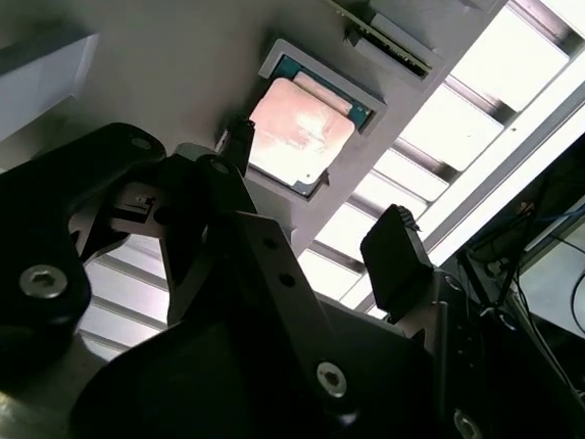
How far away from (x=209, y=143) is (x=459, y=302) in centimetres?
14.0

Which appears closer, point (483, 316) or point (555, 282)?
point (483, 316)

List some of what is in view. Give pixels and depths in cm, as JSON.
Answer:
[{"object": "grey fixture", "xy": [166, 48], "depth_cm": 17.5}, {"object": "cpu", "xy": [300, 128], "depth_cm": 18.1}]

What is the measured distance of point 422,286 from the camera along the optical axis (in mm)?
124

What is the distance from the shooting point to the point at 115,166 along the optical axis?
0.091 meters

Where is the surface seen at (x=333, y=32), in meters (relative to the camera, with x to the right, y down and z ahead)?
(0.018, -0.080, 0.171)

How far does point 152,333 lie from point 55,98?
18.3cm

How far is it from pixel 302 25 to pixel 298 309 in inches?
5.41

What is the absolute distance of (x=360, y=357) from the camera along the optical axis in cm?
7.9

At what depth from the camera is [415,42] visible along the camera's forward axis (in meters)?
0.153

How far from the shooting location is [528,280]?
4.009ft

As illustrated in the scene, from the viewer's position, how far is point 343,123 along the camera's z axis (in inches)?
7.07

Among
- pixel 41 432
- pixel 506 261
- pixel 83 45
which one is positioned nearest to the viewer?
pixel 41 432

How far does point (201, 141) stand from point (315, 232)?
0.082 meters

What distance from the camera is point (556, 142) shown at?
208mm

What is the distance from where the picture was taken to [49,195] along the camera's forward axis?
7.6 cm

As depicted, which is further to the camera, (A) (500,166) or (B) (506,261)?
(B) (506,261)

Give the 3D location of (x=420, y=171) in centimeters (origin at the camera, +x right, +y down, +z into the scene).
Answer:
(6.9, -2.6, 21.8)
